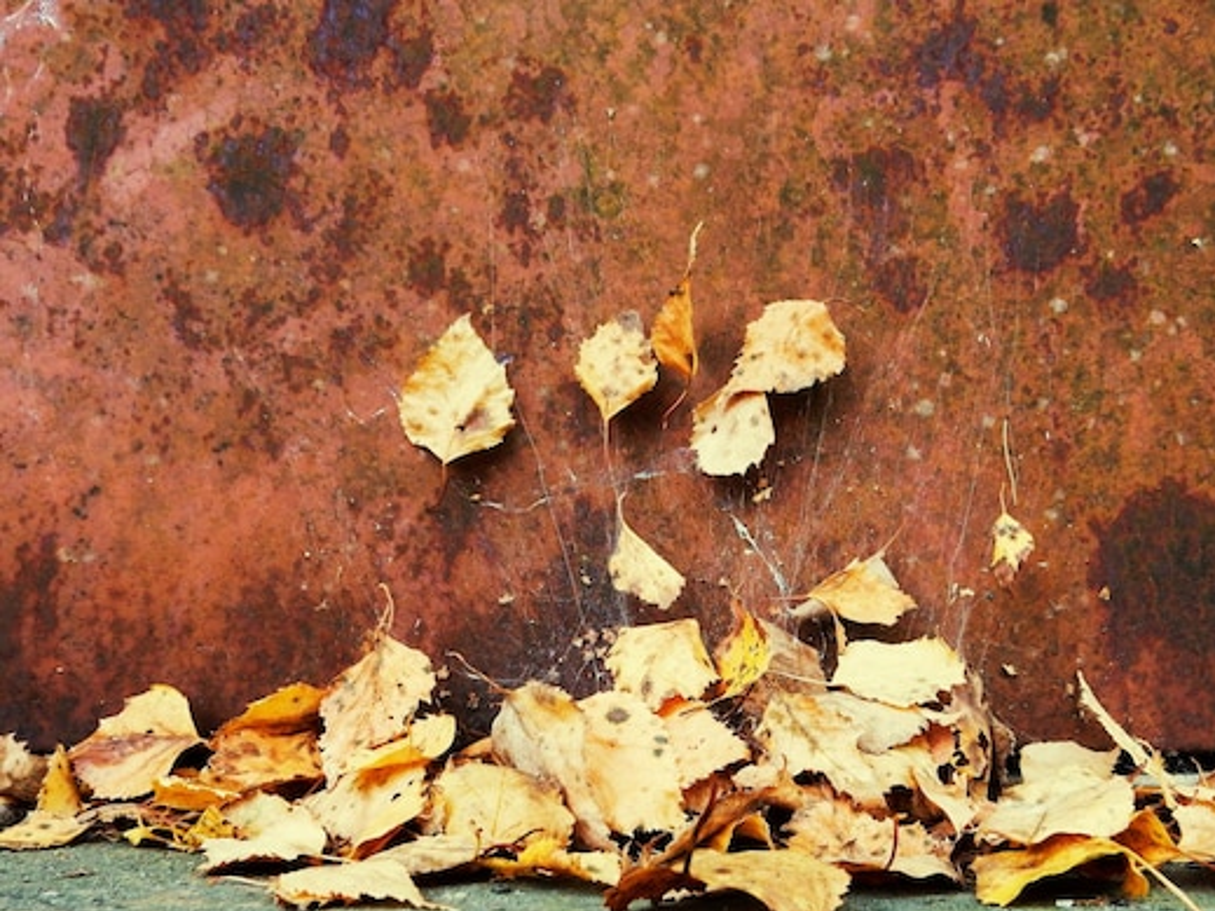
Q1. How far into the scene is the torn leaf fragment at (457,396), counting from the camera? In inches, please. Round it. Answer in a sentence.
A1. In this image, the depth of the torn leaf fragment at (457,396) is roughly 23 inches.

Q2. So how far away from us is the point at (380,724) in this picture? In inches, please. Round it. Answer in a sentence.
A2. The point at (380,724) lies at roughly 22 inches from the camera.

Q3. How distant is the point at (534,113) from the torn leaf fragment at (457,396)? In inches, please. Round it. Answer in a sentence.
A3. The real-world distance between the torn leaf fragment at (457,396) and the point at (534,113) is approximately 3 inches.

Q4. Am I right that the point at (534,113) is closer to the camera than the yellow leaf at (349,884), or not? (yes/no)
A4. no

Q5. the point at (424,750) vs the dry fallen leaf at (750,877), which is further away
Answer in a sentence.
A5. Between the point at (424,750) and the dry fallen leaf at (750,877), the greater distance from the camera belongs to the point at (424,750).

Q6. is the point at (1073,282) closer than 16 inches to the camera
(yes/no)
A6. no

